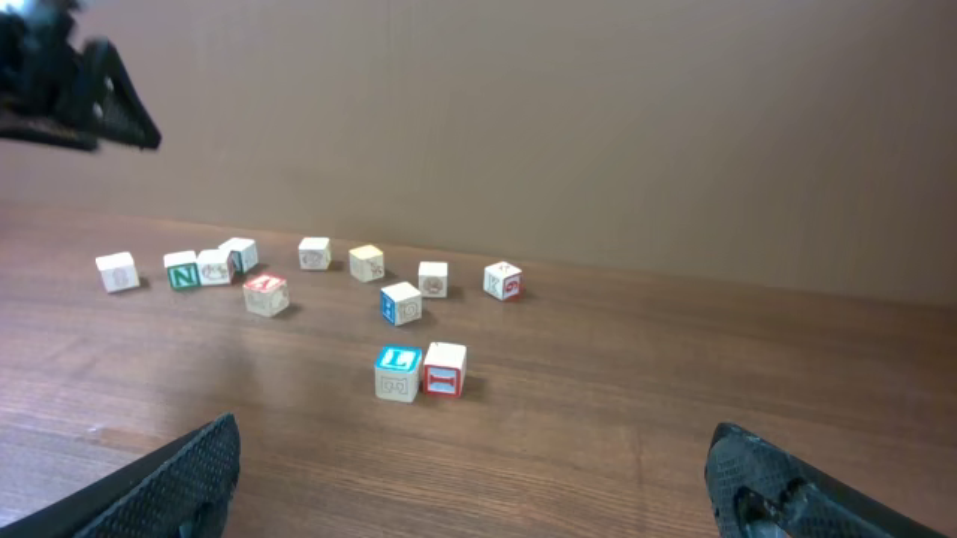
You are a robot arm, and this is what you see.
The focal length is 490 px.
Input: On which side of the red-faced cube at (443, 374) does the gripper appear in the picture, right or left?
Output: Right
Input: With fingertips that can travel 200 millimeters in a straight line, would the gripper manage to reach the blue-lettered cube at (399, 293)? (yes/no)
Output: No
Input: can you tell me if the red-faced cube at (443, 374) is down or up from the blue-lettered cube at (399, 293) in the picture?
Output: Down
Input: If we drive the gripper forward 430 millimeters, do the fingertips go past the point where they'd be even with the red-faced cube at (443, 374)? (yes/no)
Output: Yes
